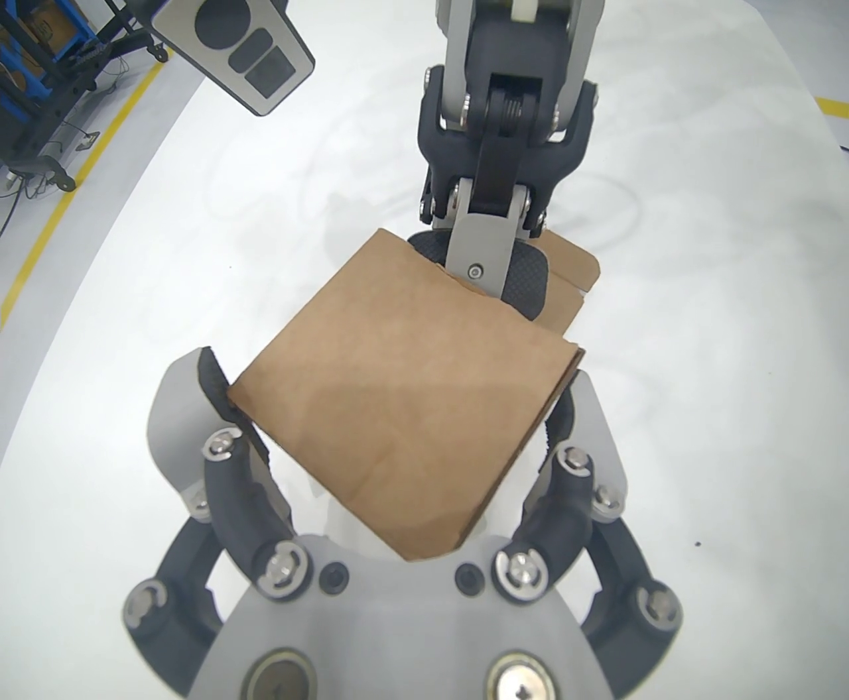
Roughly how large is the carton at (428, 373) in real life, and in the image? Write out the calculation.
Real span ≈ 8.1 cm
Endpoints: (326, 284), (519, 453)
Span in pixels = √((519 − 326)² + (453 − 284)²) = 257 px
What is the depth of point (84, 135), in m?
1.498
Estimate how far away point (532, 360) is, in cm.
9.3
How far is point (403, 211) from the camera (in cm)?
22.0
